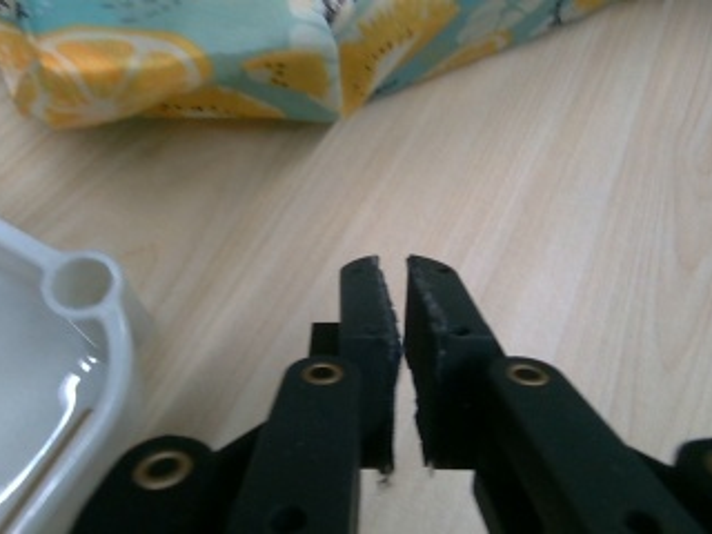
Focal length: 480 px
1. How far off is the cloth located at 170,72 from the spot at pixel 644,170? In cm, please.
Around 18.5cm.
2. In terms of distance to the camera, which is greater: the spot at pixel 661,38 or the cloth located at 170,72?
The spot at pixel 661,38.
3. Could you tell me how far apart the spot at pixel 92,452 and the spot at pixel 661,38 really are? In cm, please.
Around 29.1cm.
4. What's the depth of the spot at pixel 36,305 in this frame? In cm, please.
Around 13.7cm.
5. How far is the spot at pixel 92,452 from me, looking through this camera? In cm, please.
Around 9.4cm.
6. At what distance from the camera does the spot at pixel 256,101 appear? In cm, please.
Around 15.0cm.
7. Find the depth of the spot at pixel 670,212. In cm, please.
Around 19.5cm.
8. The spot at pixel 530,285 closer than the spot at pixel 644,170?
Yes.
